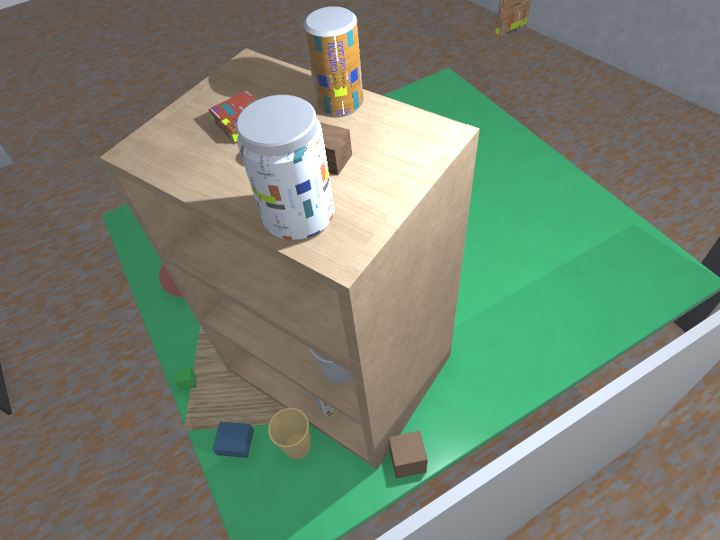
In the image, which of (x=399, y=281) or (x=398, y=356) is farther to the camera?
(x=398, y=356)

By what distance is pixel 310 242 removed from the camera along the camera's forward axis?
60.2cm

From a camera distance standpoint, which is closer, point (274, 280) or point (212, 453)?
point (274, 280)

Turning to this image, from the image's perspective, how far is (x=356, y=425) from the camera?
3.601ft

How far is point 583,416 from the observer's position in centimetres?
87.5

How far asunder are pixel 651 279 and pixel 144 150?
114.6cm

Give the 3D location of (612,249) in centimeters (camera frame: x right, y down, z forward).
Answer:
(63.1, -5.1, 134.0)

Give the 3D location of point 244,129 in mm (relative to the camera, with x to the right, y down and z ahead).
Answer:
(-110, -134, 512)

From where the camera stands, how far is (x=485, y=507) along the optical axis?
1.01 metres

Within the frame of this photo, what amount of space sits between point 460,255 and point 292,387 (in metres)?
0.50

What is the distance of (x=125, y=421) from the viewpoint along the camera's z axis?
2.09m

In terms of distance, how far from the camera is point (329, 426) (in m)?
1.10

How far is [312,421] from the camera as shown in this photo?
1.11 metres

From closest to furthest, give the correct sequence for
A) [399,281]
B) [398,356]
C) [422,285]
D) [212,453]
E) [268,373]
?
1. [399,281]
2. [422,285]
3. [398,356]
4. [212,453]
5. [268,373]

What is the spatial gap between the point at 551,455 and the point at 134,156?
86.9 centimetres

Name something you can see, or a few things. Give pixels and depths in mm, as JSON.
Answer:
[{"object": "block", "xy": [233, 439], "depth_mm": 1080}, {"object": "jar", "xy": [286, 166], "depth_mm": 513}, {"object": "can", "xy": [334, 59], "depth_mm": 663}]

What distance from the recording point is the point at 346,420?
1.10m

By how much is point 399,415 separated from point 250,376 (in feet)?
1.18
